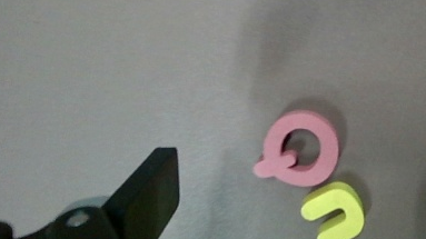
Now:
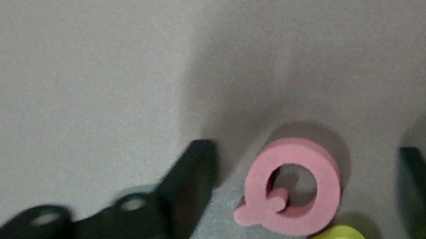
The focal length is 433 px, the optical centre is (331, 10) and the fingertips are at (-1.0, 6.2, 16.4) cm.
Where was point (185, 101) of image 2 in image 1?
[218, 78]
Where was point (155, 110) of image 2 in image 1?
[193, 86]
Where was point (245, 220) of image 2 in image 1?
[262, 173]
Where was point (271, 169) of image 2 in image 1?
[285, 132]
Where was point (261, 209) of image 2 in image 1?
[276, 164]
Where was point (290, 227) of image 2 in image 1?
[298, 179]
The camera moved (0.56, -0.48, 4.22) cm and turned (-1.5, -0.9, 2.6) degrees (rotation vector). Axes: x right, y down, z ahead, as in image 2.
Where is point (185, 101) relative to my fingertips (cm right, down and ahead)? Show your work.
In image 1: (218, 78)
Lens distortion: small
Corrected for the turn = (218, 78) rotated by (1.5, 0.9, -2.6) degrees = (229, 71)
Disparity in x = 229 - 185 = 44 px
Pixels from centre = 229 - 331 = -102 px
Depth = (focal length × move right - pixels from centre × move ahead) / disparity = (433 × 0.56 - (-102) × 4.22) / 44 = (242.48 - (-430.44)) / 44 = 672.92 / 44 = 15.3 cm
Right of the camera = (x - centre x) × depth / focal length = (185 - 331) × 15.3 / 433 = -5.2 cm
Down from the camera = (y - centre y) × depth / focal length = (101 - 10) × 15.3 / 433 = 3.2 cm
From the fingertips = (right, down, depth) - fingertips = (-5.2, 3.2, 15.3) - (-1.0, 6.2, 16.4) = (-4.2, -3.0, -1.1) cm
Between the fingers? no
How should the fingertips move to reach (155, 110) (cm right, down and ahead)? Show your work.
In image 1: (193, 86)
Lens distortion: small
Corrected for the turn = (193, 86) rotated by (1.5, 0.9, -2.6) degrees = (204, 80)
Disparity in x = 204 - 155 = 49 px
Pixels from centre = 204 - 331 = -127 px
Depth = (focal length × move right - pixels from centre × move ahead) / disparity = (433 × 0.56 - (-127) × 4.22) / 49 = (242.48 - (-535.94)) / 49 = 778.42 / 49 = 15.9 cm
Right of the camera = (x - centre x) × depth / focal length = (155 - 331) × 15.9 / 433 = -6.5 cm
Down from the camera = (y - centre y) × depth / focal length = (110 - 10) × 15.9 / 433 = 3.7 cm
From the fingertips = (right, down, depth) - fingertips = (-6.5, 3.7, 15.9) - (-1.0, 6.2, 16.4) = (-5.5, -2.5, -0.5) cm
Between the fingers? no
